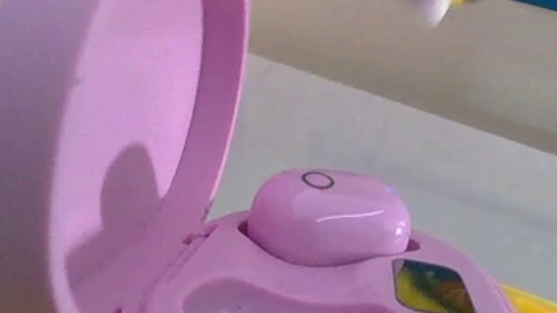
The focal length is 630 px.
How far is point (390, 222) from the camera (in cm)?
8.0
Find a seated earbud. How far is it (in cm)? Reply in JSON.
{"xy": [327, 214], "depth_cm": 7.8}
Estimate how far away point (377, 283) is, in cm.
7.0
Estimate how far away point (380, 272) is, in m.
0.07
